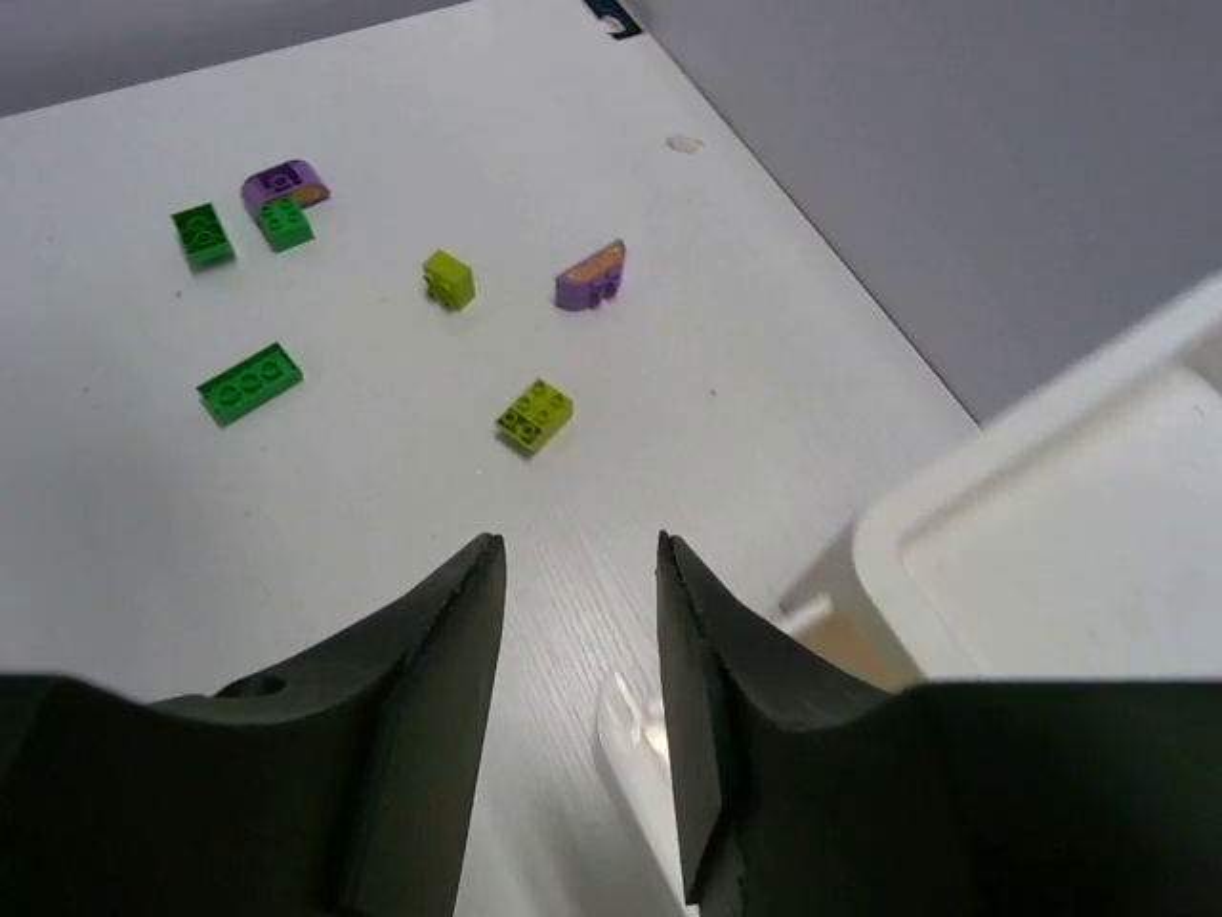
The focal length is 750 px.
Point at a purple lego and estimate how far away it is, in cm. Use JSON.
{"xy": [592, 281], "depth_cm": 55.7}
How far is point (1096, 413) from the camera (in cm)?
25.9
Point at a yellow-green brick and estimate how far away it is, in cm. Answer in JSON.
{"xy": [447, 277], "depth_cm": 54.9}
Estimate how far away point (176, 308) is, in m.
0.556
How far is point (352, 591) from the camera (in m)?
0.469
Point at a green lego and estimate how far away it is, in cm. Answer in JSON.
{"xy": [264, 373], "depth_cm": 52.3}
